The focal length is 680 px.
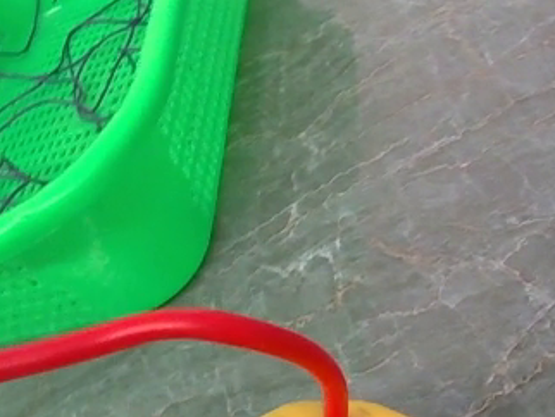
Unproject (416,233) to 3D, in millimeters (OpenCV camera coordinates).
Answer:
(54, 10, 258)

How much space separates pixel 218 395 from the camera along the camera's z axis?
0.832 ft

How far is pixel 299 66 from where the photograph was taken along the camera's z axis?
14.17 inches

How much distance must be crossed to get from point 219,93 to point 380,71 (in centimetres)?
7.9

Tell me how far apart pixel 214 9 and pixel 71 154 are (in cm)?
12.3

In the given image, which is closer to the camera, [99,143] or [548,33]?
[99,143]

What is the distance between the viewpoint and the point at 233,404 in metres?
0.248

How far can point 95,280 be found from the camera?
10.00 inches

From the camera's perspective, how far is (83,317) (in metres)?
0.282

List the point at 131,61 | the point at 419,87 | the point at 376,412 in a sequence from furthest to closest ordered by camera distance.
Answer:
the point at 131,61, the point at 419,87, the point at 376,412

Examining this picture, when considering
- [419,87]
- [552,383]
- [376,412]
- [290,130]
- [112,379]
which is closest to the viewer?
[376,412]

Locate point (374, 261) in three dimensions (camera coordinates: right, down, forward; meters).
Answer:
(0.038, 0.020, 0.258)

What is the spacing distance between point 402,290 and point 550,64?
0.122 m

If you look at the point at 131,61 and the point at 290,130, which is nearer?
the point at 290,130

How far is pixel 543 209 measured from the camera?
238mm

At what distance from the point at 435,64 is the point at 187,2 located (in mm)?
124

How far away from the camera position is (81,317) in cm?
28.2

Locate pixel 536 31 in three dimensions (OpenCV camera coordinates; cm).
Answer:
(11.9, -8.1, 29.6)

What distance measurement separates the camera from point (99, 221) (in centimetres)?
22.8

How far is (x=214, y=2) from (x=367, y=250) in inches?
5.97

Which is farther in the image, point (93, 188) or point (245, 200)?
point (245, 200)

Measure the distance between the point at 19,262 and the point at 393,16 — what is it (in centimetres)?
22.4

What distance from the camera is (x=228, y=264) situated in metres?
0.293
